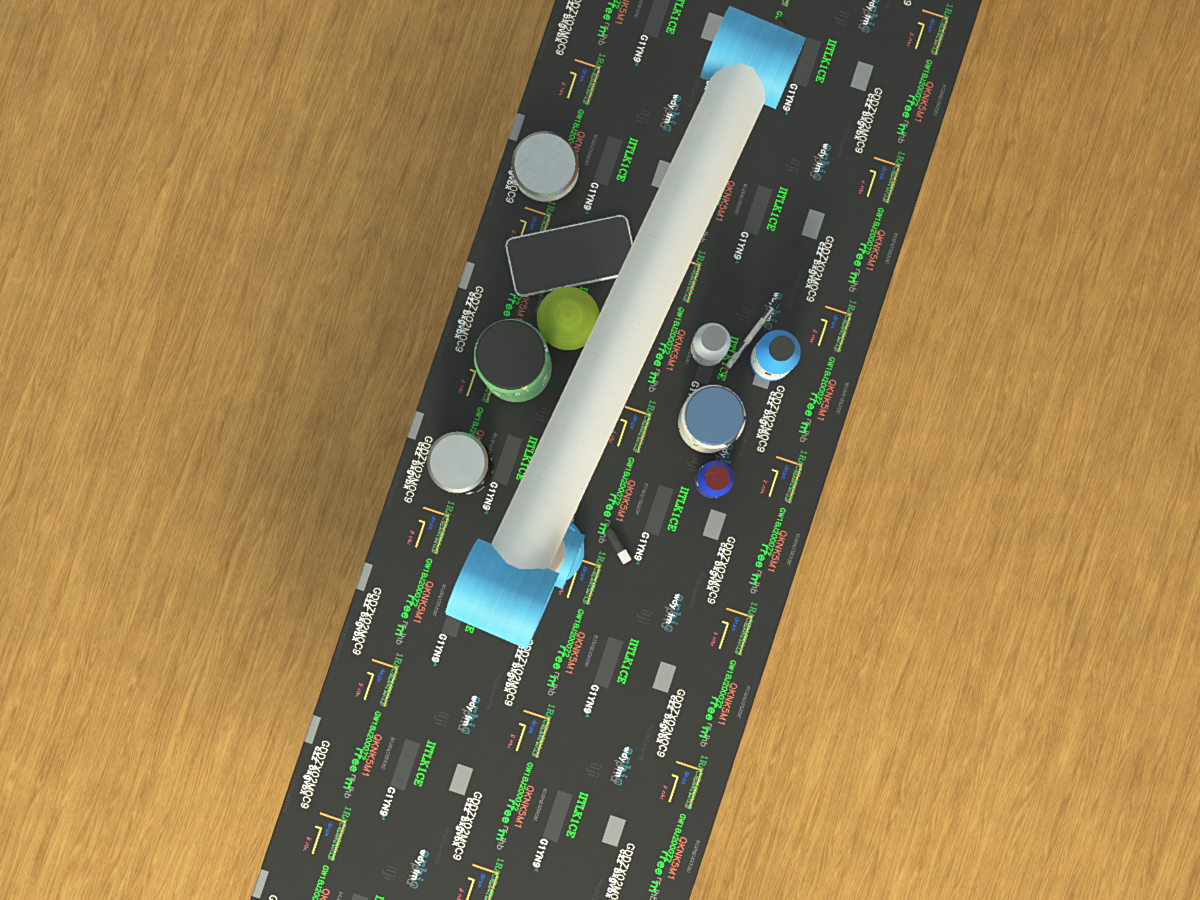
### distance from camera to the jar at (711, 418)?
2.02 meters from the camera.

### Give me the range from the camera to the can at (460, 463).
Around 2.03 meters.

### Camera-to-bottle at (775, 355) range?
Depth: 2.01 meters.

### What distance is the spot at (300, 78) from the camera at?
Depth: 3.13 meters.

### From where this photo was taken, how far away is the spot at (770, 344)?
Around 2.01 meters.

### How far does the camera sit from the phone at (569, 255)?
I'd say 2.15 meters.

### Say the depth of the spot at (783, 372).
Looks like 2.05 meters.

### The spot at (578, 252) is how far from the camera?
It's roughly 2.15 meters from the lens.

